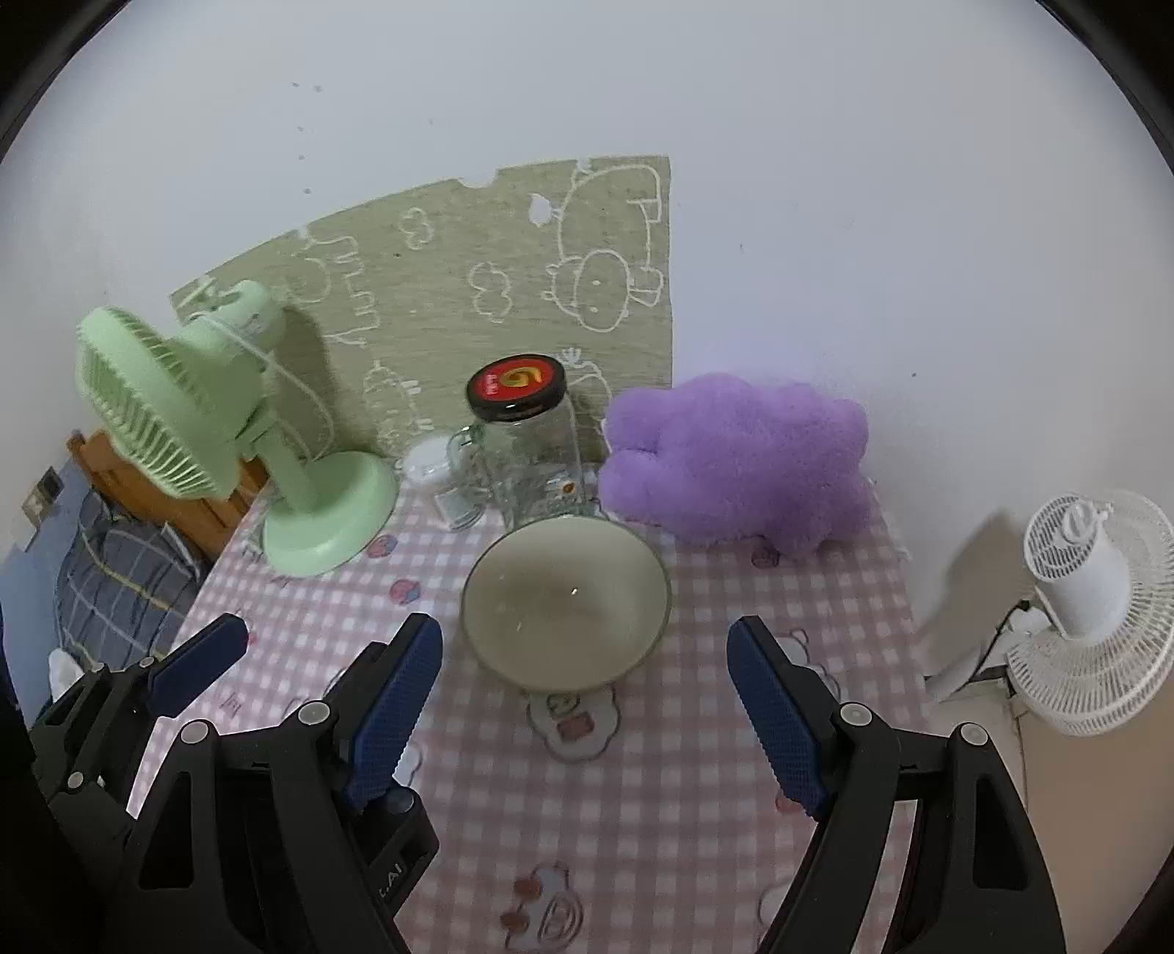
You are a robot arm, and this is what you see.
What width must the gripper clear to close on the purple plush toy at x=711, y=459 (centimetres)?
12.0
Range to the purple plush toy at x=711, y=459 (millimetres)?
321
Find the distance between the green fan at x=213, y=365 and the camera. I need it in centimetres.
25.7
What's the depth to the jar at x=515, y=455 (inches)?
12.4
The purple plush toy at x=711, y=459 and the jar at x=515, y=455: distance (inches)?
5.6
